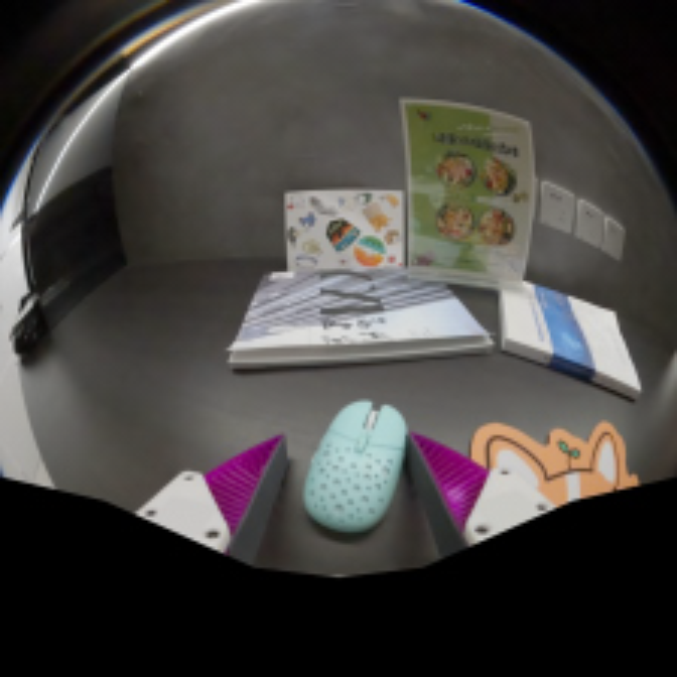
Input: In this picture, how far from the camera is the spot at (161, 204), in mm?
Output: ~516 mm.
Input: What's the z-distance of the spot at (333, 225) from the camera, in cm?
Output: ~43.7 cm.
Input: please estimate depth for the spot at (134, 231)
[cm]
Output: ~58.3 cm.
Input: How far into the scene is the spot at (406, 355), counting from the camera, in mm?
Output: ~277 mm.
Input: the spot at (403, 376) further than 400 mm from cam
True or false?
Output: False.
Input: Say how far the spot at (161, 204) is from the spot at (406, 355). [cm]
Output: ~70.6 cm.
